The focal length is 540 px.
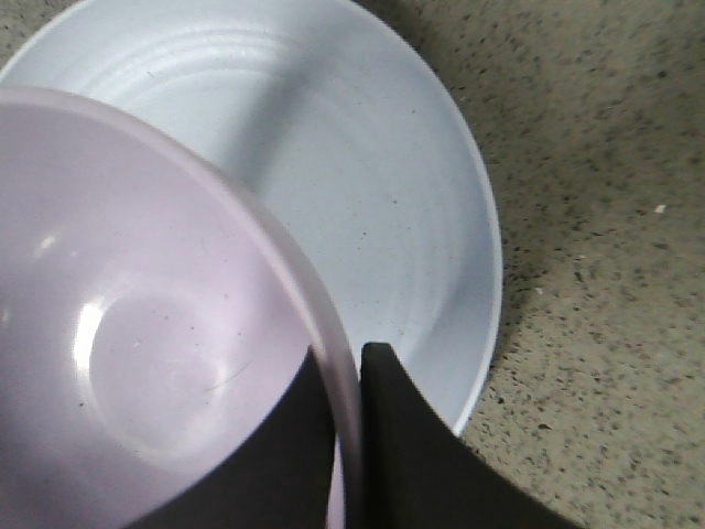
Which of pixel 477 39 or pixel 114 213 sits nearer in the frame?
pixel 114 213

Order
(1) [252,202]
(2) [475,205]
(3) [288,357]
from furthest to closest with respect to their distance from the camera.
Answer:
(2) [475,205], (3) [288,357], (1) [252,202]

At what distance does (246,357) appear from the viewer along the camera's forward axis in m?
0.147

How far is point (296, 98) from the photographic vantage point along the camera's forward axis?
215 millimetres

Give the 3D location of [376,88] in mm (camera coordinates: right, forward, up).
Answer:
(8, 205, 59)

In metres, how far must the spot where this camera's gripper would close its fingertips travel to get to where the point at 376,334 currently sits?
0.087

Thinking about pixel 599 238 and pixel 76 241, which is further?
pixel 599 238

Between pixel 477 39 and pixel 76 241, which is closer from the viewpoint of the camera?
pixel 76 241

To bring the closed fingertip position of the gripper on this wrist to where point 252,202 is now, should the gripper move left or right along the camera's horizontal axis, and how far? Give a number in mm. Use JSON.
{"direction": "left", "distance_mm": 19}

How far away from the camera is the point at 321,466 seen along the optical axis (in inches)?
2.85

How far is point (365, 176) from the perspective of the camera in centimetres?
20.9

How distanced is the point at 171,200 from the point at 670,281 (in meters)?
0.176

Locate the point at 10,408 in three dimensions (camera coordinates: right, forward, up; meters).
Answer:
(-0.095, 0.152, -0.045)

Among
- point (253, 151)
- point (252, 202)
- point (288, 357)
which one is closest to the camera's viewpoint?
point (252, 202)

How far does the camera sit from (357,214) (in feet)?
0.682

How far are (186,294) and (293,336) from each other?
0.034m

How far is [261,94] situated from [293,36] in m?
0.025

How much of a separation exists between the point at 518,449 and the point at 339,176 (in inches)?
4.87

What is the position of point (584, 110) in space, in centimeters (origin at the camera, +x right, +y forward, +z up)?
(8.8, 21.0, 5.1)

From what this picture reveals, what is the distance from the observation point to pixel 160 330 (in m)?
0.154

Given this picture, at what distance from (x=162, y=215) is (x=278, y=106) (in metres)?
0.091

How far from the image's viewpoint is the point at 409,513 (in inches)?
2.39

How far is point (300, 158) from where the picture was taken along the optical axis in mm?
212

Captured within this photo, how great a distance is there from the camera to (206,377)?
15.1 cm

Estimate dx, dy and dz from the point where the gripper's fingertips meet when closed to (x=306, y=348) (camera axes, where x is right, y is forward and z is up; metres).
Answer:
(-0.012, 0.016, 0.004)

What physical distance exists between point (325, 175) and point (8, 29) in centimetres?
17.5

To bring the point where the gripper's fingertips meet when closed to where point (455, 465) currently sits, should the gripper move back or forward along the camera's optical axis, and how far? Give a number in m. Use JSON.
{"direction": "back", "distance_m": 0.048}
